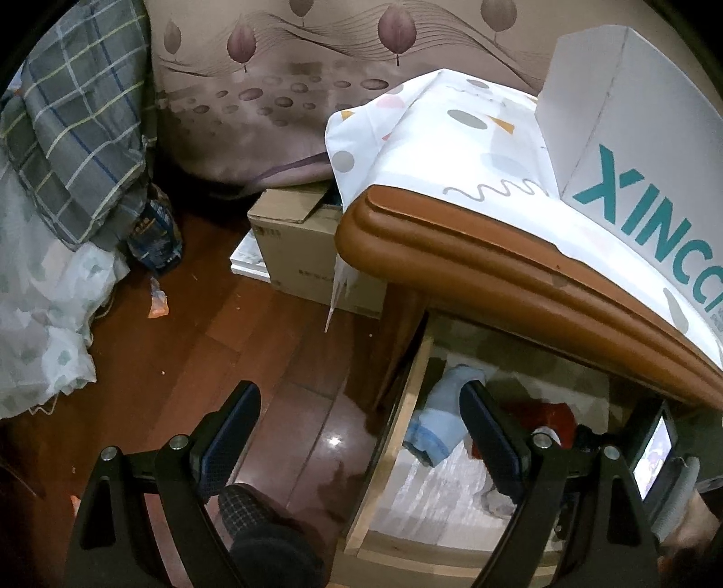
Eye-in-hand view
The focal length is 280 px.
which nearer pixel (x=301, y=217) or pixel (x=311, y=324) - pixel (x=301, y=217)
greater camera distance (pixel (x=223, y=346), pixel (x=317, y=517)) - pixel (x=223, y=346)
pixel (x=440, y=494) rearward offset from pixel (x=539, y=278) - 13 centimeters
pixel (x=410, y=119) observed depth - 15 centimeters
